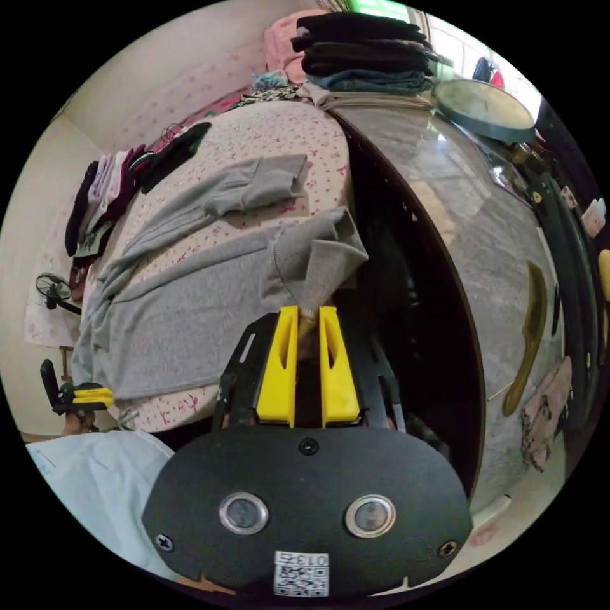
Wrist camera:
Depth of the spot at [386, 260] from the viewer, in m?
0.646 m

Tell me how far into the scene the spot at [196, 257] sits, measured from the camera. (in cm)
26.9 cm

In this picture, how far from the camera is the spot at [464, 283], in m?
0.161 m

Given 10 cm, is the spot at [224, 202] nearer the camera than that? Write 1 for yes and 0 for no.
0

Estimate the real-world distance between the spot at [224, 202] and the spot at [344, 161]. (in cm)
22.7 cm

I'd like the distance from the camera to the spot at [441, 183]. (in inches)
7.4 in

